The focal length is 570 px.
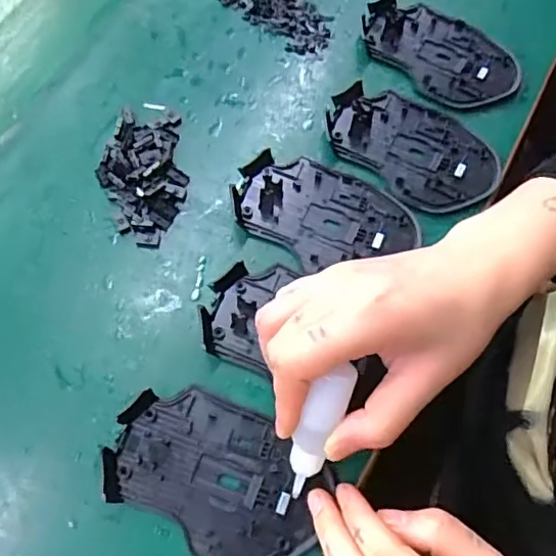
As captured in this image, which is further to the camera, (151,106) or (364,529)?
(151,106)

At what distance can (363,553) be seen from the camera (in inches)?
9.97

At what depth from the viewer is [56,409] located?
30.4 cm

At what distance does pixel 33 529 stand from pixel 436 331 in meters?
0.219

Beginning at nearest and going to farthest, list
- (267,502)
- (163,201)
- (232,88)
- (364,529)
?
(364,529) → (267,502) → (163,201) → (232,88)

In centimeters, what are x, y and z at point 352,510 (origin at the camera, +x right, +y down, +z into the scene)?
(3.5, 11.1, 27.0)

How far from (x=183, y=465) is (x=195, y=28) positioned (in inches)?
12.01

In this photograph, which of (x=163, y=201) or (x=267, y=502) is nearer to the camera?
(x=267, y=502)

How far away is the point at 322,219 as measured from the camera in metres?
0.356

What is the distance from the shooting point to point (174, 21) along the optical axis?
1.363 feet

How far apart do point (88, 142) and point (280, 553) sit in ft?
0.894

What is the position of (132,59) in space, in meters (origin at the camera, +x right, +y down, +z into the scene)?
(-0.102, -0.153, 0.398)

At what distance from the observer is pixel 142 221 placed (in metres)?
0.344

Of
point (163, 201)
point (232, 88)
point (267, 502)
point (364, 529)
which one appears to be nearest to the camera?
point (364, 529)

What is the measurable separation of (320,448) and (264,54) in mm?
279

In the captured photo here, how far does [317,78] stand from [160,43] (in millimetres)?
115

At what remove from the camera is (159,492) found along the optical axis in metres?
0.290

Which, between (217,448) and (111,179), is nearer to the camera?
(217,448)

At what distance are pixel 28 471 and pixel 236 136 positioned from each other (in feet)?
0.771

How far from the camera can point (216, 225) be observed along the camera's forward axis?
1.155ft

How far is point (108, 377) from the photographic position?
31.2 cm

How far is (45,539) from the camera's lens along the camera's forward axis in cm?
28.0

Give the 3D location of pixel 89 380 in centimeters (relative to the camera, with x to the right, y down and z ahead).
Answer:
(-10.3, 5.6, 31.1)
